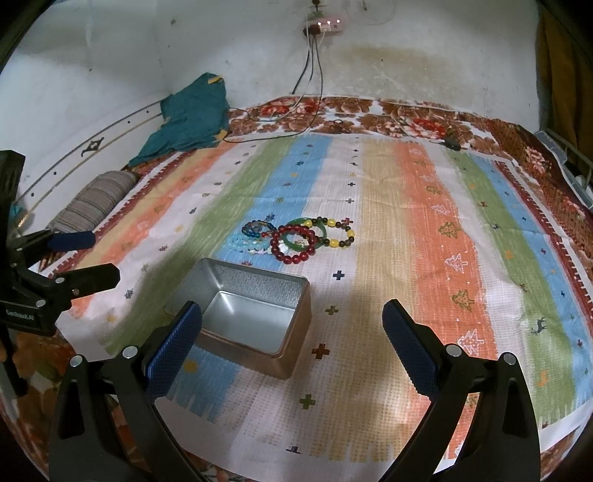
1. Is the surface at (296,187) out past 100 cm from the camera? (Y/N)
N.
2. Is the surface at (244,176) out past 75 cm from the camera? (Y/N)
N.
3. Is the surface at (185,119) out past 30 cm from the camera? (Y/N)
Y.
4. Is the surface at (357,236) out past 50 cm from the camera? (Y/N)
N.
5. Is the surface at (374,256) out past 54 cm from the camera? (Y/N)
N.
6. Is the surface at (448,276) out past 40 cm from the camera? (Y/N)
N.
